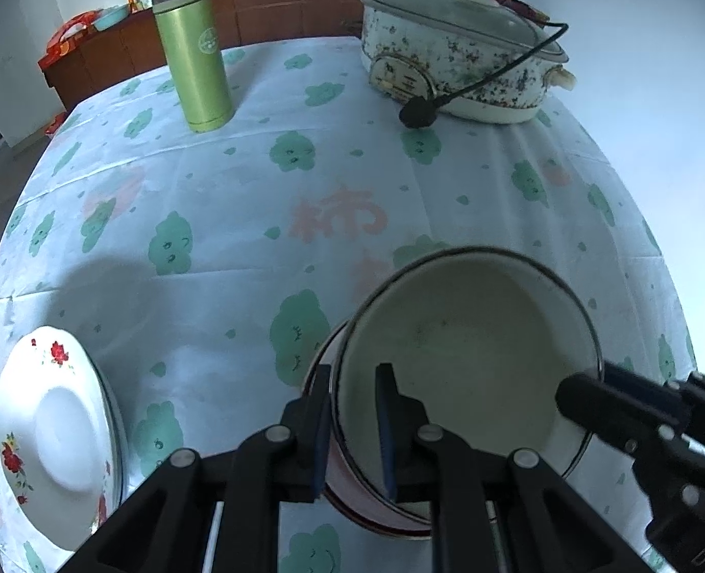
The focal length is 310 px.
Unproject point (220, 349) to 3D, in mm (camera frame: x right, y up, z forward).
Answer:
(-94, -44, 205)

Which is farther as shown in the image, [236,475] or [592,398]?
[592,398]

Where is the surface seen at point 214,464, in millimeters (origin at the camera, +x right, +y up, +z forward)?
(-37, -48, 68)

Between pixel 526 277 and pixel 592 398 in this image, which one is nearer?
pixel 592 398

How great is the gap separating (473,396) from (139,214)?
0.32m

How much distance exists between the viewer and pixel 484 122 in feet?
1.11

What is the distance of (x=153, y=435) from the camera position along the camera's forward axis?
0.17 meters

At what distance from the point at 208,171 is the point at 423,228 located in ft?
0.72

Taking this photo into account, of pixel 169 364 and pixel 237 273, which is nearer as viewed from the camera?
pixel 169 364

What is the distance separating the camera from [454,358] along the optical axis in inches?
5.12

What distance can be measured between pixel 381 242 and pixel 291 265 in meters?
0.07

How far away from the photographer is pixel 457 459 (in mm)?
66

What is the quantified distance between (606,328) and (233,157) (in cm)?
41.1

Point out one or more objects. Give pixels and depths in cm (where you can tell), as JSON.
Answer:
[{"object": "cream enamel bowl", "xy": [470, 349], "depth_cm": 12.9}, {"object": "speckled electric pot", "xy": [460, 58], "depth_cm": 25.0}, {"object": "red-rimmed bowl", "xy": [359, 497]}, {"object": "green thermos", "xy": [191, 56], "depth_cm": 22.3}]

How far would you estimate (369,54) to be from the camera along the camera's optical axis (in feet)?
1.05

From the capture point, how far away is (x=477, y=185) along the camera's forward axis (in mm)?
283

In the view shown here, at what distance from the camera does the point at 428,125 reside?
29.7 centimetres

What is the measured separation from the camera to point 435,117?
29.1cm
